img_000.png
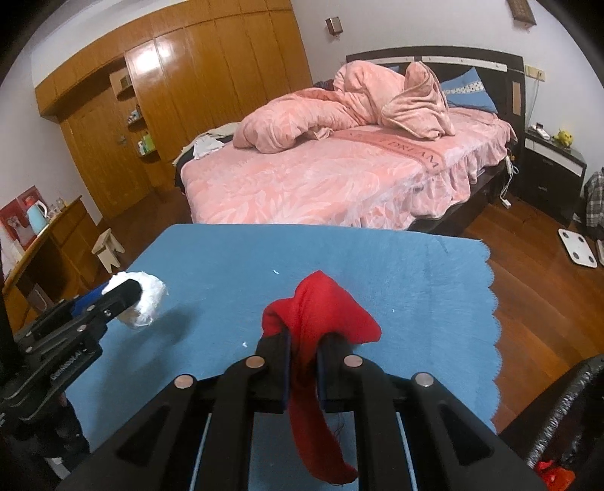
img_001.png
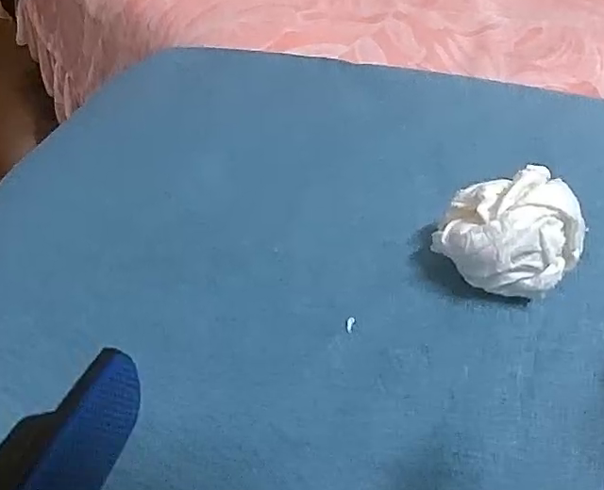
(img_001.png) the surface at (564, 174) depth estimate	275 mm
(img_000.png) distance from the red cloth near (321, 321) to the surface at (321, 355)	18 mm
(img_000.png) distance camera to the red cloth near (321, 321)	99 mm
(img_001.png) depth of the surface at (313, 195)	270 mm
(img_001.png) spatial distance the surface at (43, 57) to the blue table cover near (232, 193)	1116 mm
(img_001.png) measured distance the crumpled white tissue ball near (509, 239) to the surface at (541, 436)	68 mm
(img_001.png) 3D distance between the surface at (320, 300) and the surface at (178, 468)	85 mm
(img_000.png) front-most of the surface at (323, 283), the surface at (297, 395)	the surface at (297, 395)
